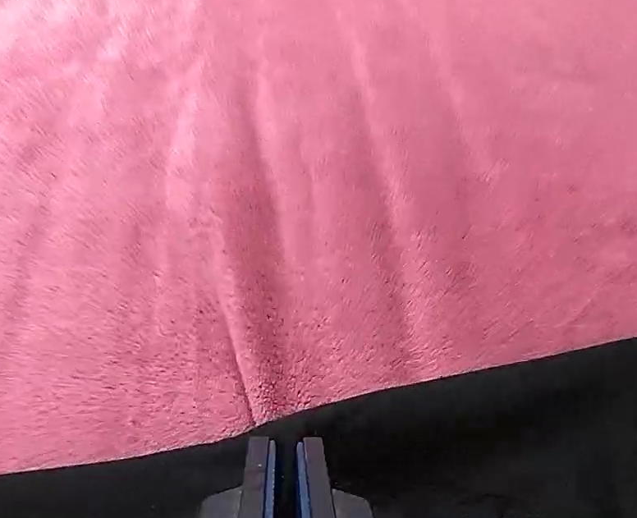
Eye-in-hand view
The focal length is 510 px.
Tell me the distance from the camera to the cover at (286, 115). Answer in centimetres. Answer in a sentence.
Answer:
The range from the camera to the cover at (286, 115) is 23.3 cm.
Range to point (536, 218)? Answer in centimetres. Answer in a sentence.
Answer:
From the lens, point (536, 218) is about 20.1 cm away.
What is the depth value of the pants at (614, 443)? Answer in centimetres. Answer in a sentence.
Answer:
The camera's distance to the pants at (614, 443) comes out to 14.2 cm.
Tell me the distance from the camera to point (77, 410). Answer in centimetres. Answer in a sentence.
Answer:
From where the picture was taken, point (77, 410) is about 14.9 cm away.
